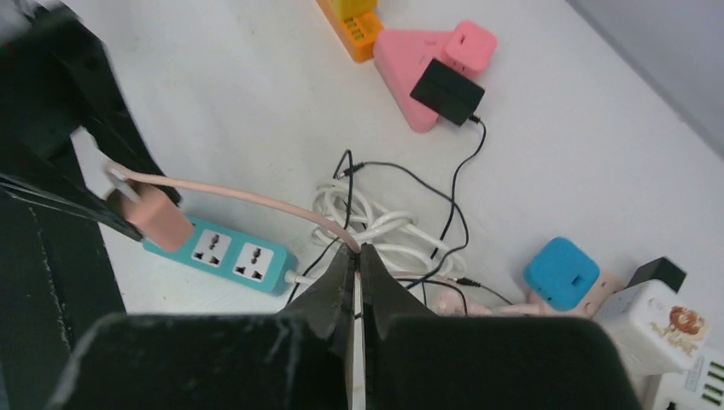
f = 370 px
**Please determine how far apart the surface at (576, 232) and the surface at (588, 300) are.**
Around 94 mm.

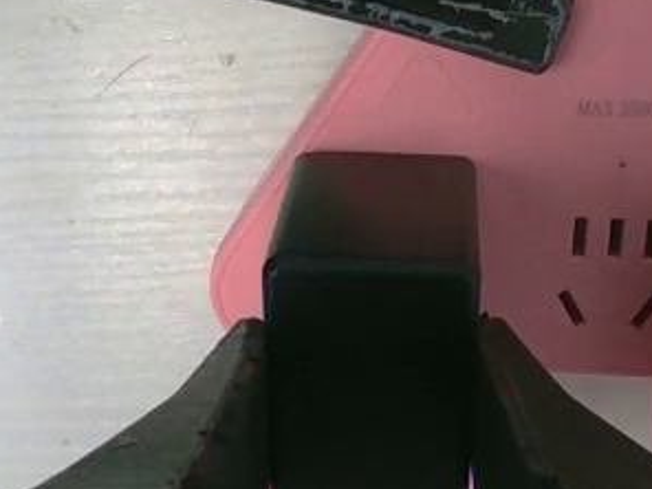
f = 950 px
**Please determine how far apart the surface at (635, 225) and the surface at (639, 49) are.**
Around 32 mm.

